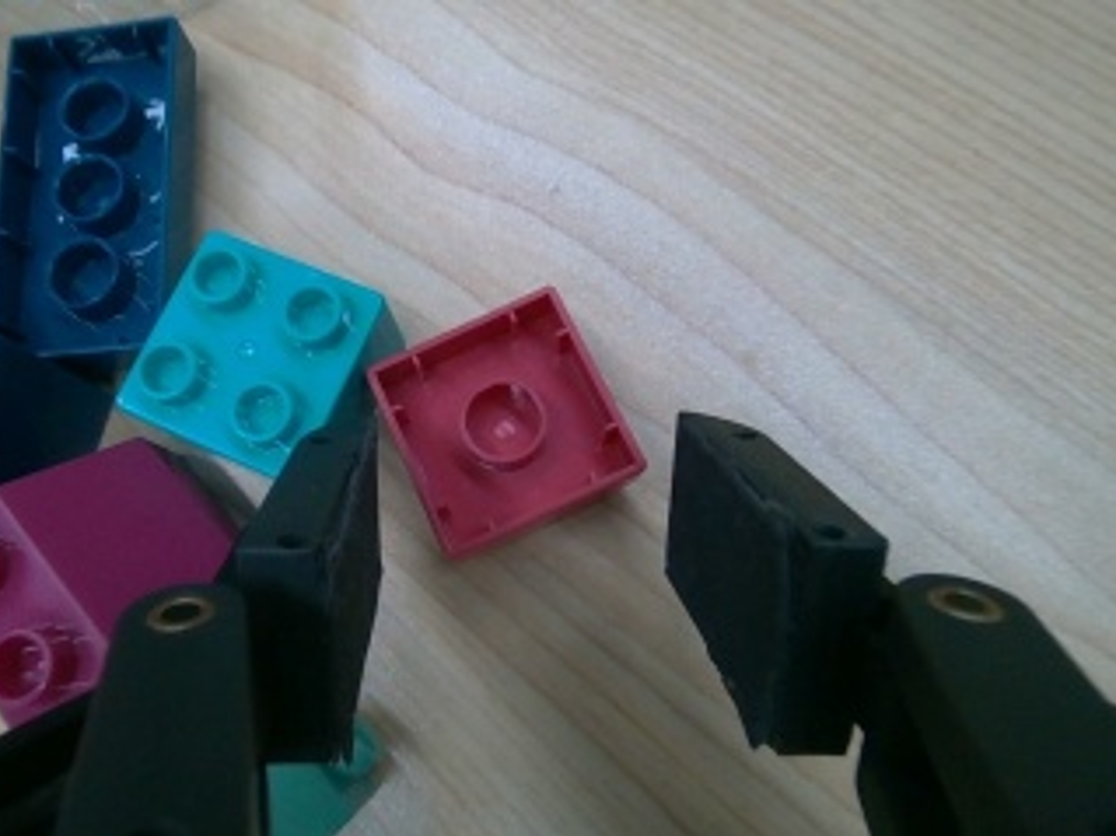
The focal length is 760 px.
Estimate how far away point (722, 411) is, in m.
0.12
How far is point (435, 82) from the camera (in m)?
0.14
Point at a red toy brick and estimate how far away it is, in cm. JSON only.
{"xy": [512, 438], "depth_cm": 11.5}
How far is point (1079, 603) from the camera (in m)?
0.11
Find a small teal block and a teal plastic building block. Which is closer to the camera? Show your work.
Small teal block: pixel (271, 334), depth ≈ 11.3 cm
Teal plastic building block: pixel (320, 792), depth ≈ 8.9 cm
Comparison: 8.9 < 11.3
Closer to the camera: teal plastic building block
